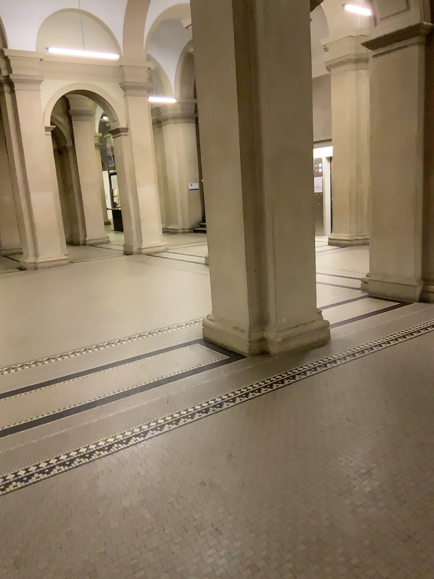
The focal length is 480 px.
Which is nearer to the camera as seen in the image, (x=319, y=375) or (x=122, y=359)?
(x=319, y=375)

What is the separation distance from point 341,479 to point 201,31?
375cm

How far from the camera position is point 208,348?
487 cm

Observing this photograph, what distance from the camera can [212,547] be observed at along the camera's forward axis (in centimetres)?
213

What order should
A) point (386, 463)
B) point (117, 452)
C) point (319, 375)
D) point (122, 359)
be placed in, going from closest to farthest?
point (386, 463), point (117, 452), point (319, 375), point (122, 359)

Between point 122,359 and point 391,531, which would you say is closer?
point 391,531

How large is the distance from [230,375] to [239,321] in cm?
67

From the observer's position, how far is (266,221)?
4422 millimetres

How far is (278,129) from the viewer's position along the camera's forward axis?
4.30 metres

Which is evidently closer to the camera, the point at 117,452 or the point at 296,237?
the point at 117,452

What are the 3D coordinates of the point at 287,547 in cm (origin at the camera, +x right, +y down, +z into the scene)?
(31, 115, 210)

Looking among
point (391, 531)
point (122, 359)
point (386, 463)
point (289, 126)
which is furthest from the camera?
point (122, 359)

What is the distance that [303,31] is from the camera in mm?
4234

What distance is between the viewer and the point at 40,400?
381cm

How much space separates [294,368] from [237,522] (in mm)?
1972

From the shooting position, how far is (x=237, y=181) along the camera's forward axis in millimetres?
4445

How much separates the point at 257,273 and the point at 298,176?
968 mm

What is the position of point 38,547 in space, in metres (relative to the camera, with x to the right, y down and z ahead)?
(-0.81, 1.21, 2.20)

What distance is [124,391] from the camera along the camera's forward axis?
3.91 metres

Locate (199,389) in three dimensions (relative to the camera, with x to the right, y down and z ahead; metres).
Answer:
(-0.14, 0.85, 3.86)

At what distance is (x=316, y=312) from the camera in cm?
485

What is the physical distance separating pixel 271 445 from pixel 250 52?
10.6ft

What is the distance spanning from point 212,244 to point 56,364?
191 centimetres
